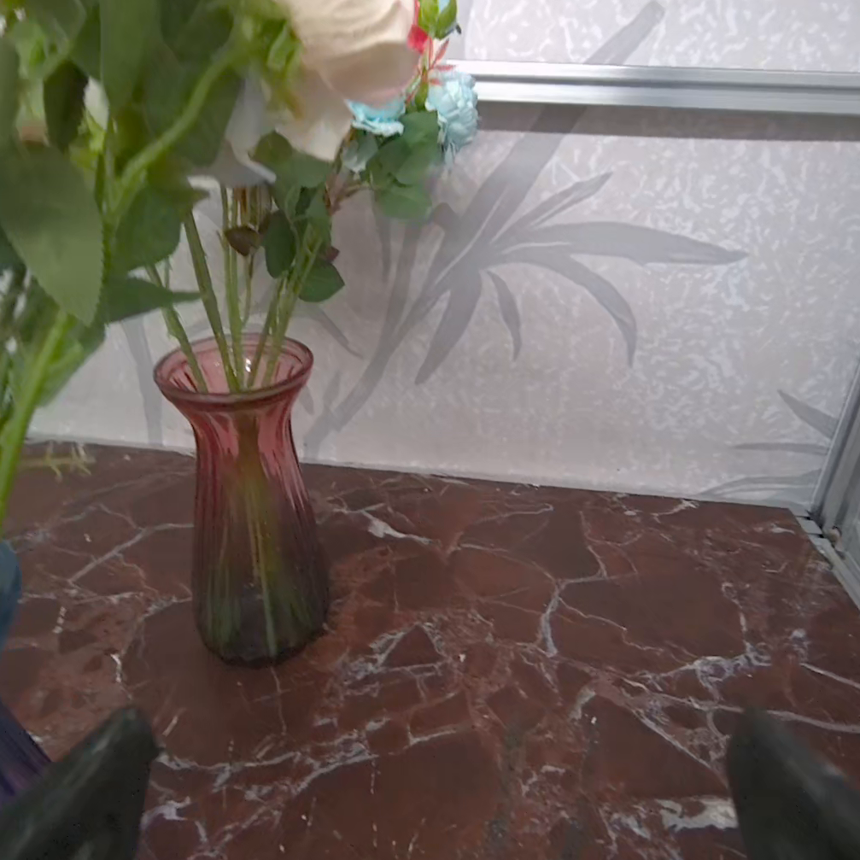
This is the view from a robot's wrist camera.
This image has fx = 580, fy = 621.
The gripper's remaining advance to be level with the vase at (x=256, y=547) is 253mm.
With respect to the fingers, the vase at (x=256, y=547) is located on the left.
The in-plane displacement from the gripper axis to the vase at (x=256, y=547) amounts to 126mm left and 174mm down.
